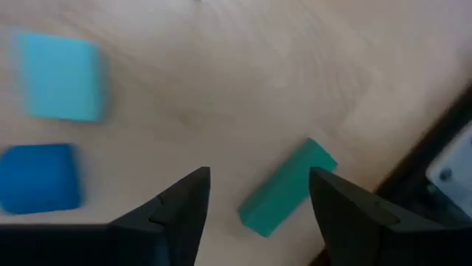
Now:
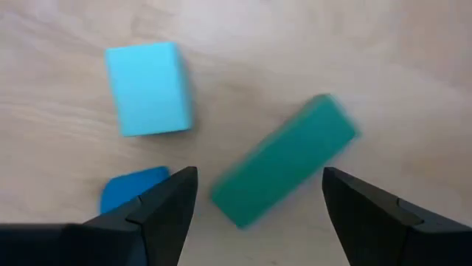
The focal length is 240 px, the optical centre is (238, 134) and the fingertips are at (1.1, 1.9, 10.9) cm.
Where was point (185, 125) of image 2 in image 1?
[92, 117]
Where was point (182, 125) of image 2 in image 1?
[89, 117]
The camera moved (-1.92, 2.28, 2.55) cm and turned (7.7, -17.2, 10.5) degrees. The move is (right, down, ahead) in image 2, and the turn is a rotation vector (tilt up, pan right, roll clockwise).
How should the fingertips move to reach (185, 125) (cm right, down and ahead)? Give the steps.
In image 1: (92, 117)
Lens distortion: small
With the camera's turn undone = (92, 117) rotated by (-7.7, 17.2, -10.5) degrees = (179, 167)
Disparity in y = 167 - 125 = 42 px
Pixels from centre = 167 - 134 = 33 px
Depth = (focal length * move down - pixels from centre * move ahead) / disparity = (240 * 2.28 - 33 * 2.55) / 42 = (547.2 - 84.15) / 42 = 463.05 / 42 = 11.0 cm
Right of the camera = (x - centre x) * depth / focal length = (185 - 238) * 11.0 / 240 = -2.4 cm
Down from the camera = (y - centre y) * depth / focal length = (125 - 134) * 11.0 / 240 = -0.4 cm
From the fingertips = (right, down, depth) - fingertips = (-2.4, -0.4, 11.0) - (1.1, 1.9, 10.9) = (-3.5, -2.3, 0.1) cm
Between the fingers? no
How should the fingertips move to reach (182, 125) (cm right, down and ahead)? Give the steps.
In image 1: (89, 117)
Lens distortion: small
With the camera's turn undone = (89, 117) rotated by (-7.7, 17.2, -10.5) degrees = (177, 168)
Disparity in y = 168 - 125 = 43 px
Pixels from centre = 168 - 134 = 34 px
Depth = (focal length * move down - pixels from centre * move ahead) / disparity = (240 * 2.28 - 34 * 2.55) / 43 = (547.2 - 86.7) / 43 = 460.5 / 43 = 10.7 cm
Right of the camera = (x - centre x) * depth / focal length = (182 - 238) * 10.7 / 240 = -2.5 cm
Down from the camera = (y - centre y) * depth / focal length = (125 - 134) * 10.7 / 240 = -0.4 cm
From the fingertips = (right, down, depth) - fingertips = (-2.5, -0.4, 10.7) - (1.1, 1.9, 10.9) = (-3.6, -2.3, -0.2) cm
Between the fingers? no
